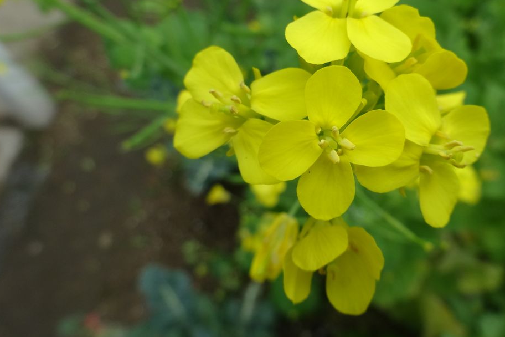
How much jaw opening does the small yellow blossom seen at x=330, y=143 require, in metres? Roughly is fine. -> That'd be about 0.02 metres.
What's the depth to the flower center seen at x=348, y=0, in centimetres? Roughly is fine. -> That's 8 centimetres.
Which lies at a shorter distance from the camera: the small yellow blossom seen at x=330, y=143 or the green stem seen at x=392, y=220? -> The small yellow blossom is closest.
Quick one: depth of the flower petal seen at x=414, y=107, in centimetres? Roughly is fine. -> Somewhere near 8 centimetres.
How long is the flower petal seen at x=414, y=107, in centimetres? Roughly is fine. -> I'd say 1 centimetre.
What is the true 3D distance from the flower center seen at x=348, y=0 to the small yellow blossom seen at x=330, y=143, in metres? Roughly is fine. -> Around 0.02 metres, point to point.
